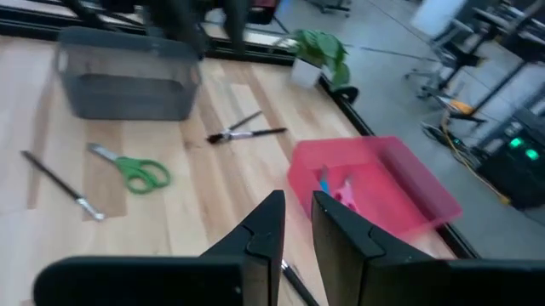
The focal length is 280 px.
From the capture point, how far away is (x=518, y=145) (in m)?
2.341

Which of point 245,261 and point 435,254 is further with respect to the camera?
point 435,254

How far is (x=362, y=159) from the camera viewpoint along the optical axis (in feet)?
1.842

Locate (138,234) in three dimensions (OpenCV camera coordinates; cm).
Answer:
(-16.0, 9.5, 32.7)

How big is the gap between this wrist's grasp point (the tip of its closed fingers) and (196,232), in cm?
27.9

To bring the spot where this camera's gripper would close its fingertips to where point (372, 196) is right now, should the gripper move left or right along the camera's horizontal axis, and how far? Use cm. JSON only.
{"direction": "right", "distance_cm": 17.3}

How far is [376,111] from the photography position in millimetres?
2816

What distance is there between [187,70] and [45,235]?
35.8 cm

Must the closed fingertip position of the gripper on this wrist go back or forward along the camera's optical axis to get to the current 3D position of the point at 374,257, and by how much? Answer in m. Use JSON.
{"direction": "back", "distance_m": 0.050}

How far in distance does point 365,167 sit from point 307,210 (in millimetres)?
204

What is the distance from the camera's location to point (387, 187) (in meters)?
0.542

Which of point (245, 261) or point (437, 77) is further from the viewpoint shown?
point (437, 77)

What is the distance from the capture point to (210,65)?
2.137 feet

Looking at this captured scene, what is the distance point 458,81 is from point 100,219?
13.521 ft

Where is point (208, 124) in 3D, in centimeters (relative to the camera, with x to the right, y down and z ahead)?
(-11.7, -5.5, 50.3)

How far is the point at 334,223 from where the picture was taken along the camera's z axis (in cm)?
7.7

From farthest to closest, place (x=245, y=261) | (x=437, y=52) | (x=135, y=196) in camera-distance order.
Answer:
(x=437, y=52), (x=135, y=196), (x=245, y=261)

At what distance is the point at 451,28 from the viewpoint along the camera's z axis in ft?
10.835

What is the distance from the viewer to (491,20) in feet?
9.498

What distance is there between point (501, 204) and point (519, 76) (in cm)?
161.0

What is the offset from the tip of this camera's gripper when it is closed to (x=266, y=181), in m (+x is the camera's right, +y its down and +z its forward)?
(-0.020, 0.026, 0.345)

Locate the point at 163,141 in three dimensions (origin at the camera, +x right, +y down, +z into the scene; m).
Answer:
(-0.174, -0.021, 0.441)

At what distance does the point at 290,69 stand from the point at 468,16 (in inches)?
143.91

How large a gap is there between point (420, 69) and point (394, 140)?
13.418 ft

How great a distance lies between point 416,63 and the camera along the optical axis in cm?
427.3

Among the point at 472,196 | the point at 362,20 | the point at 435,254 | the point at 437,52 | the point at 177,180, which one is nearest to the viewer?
the point at 177,180

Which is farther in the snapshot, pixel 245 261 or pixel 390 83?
pixel 390 83
